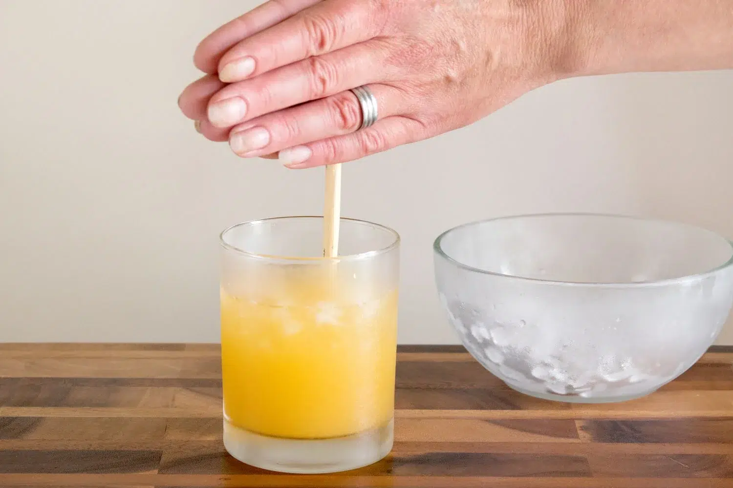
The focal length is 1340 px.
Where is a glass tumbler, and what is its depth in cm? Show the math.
Location: (309, 344)
Opposite edges: (309, 216), (309, 471)
Size in the image = 471 − 216 = 255 px
True size ≈ 11.5 cm
Distance from the camera = focal length × true size / size in the image = 1340 × 11.5 / 255 = 60.4 cm
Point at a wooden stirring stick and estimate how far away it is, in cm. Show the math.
Location: (332, 211)
Opposite edges: (330, 256), (334, 165)
Size in the image = √((334 − 330)² + (256 − 165)²) = 91 px
True size ≈ 4.1 cm
Distance from the camera = focal length × true size / size in the image = 1340 × 4.1 / 91 = 60.4 cm
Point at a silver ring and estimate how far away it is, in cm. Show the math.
Location: (366, 105)
Opposite edges: (362, 85), (371, 124)
Size in the image = √((371 − 362)² + (124 − 85)²) = 40 px
True size ≈ 1.9 cm
Distance from the camera = focal length × true size / size in the image = 1340 × 1.9 / 40 = 63.6 cm
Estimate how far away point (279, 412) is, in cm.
60.2
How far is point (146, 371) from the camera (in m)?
0.730
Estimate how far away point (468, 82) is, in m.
0.656
